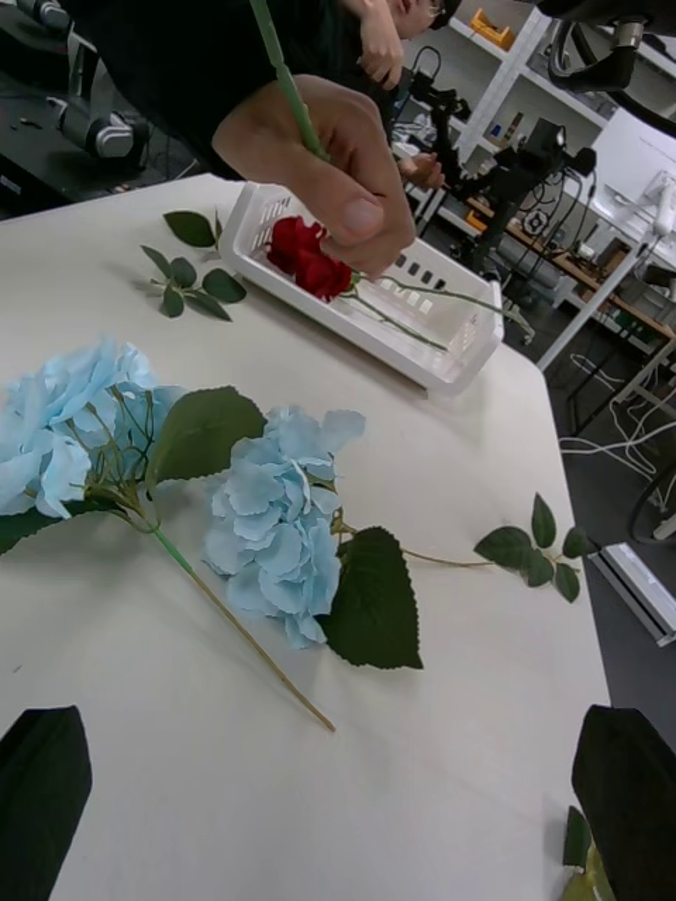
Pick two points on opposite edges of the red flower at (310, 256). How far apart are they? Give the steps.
True size ≈ 13.3 cm
Opposite edges: (274, 225), (347, 289)
Size in the image = √((347 − 274)² + (289 − 225)²) = 97 px
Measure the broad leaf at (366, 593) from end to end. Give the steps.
True size ≈ 8.6 cm
Opposite edges: (361, 532), (372, 665)
Size in the image = √((372 − 361)² + (665 − 532)²) = 133 px
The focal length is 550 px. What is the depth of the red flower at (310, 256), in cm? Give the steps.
Distance from the camera = focal length × true size / size in the image = 550 × 13.3 / 97 = 75.4 cm
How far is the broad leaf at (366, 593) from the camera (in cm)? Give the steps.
Distance from the camera = focal length × true size / size in the image = 550 × 8.6 / 133 = 35.6 cm
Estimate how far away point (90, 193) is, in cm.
202.2
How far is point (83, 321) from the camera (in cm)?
51.0
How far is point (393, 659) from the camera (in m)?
0.341
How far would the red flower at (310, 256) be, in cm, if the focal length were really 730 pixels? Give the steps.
Distance from the camera = focal length × true size / size in the image = 730 × 13.3 / 97 = 100.1 cm
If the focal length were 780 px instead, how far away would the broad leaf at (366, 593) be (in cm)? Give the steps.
Distance from the camera = focal length × true size / size in the image = 780 × 8.6 / 133 = 50.4 cm
